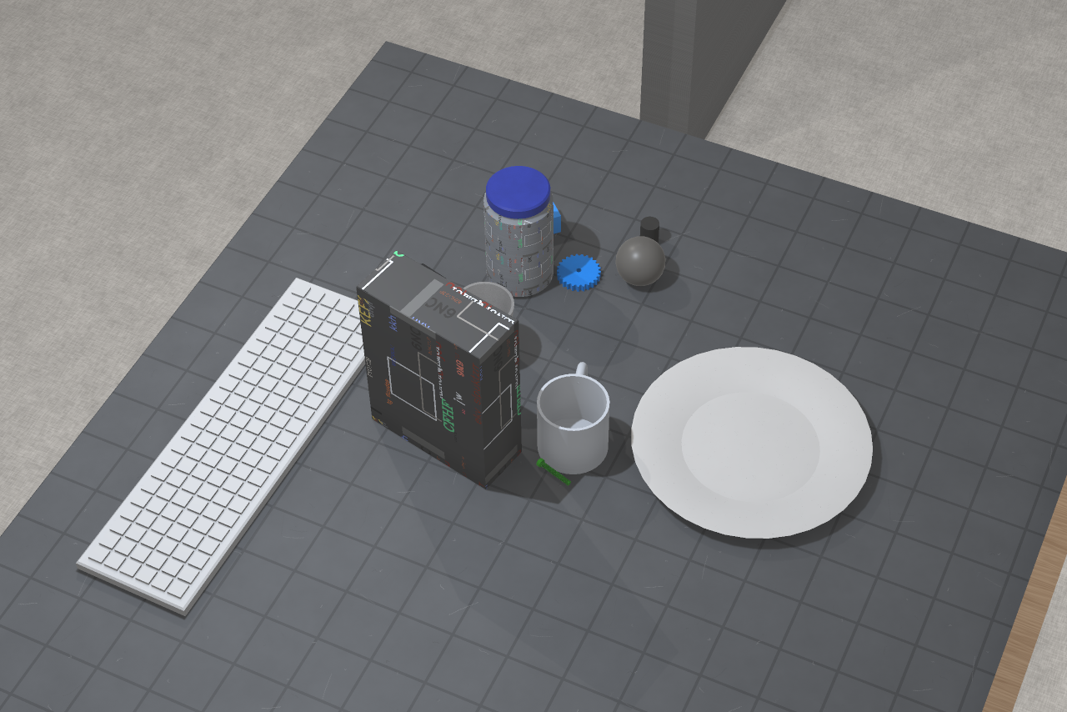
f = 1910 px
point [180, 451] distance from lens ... 2.02 m.
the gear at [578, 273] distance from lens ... 2.19 m.
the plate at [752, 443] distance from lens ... 2.03 m.
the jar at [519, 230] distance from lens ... 2.09 m.
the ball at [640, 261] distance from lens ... 2.14 m.
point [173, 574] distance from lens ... 1.92 m.
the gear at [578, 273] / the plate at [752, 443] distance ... 0.30 m.
